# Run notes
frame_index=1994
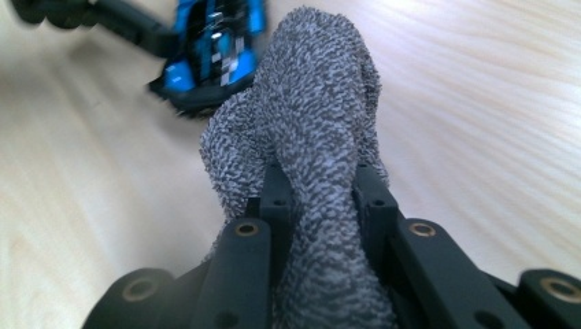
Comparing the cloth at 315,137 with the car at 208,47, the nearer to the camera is the cloth.
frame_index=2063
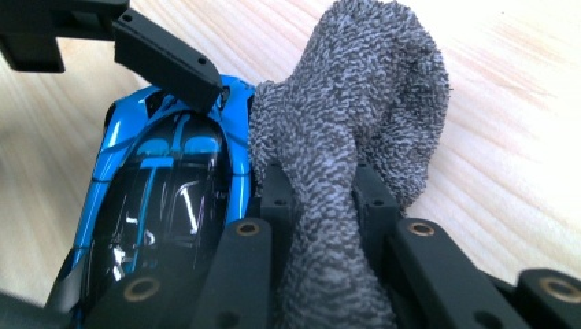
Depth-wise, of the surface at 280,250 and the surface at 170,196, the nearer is the surface at 280,250.
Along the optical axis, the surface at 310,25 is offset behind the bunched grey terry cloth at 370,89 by 100mm.
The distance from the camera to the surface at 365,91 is 80mm.
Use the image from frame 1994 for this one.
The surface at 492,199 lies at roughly 145mm from the camera.
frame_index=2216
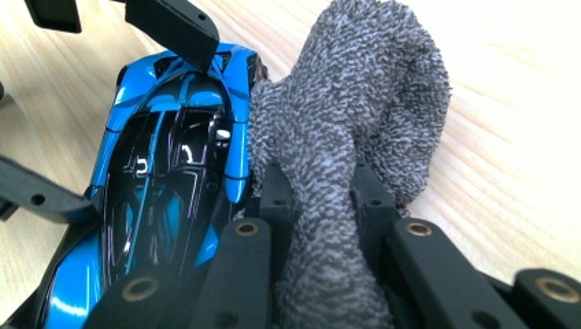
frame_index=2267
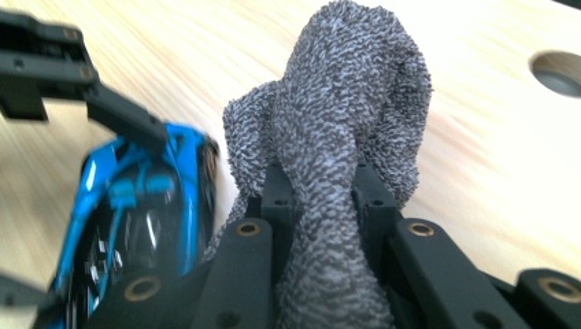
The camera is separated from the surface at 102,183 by 149mm.
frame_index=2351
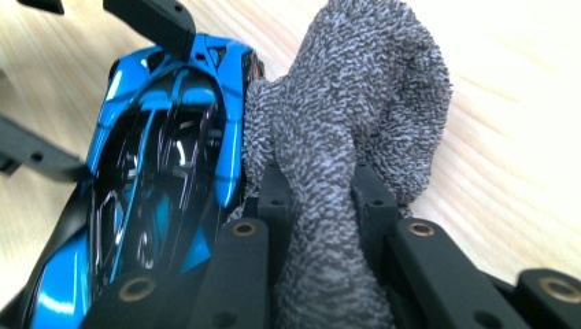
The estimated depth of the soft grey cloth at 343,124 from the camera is 77mm.
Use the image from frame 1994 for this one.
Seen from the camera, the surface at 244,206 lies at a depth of 94mm.
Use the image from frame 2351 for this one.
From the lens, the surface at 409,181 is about 97mm away.
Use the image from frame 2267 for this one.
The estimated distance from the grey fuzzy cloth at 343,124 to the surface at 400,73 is 33mm.
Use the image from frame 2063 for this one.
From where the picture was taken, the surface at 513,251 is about 111mm away.
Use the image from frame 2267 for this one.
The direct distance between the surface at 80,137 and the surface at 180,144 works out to 88mm.
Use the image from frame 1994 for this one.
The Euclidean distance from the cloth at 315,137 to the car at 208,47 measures 130mm.
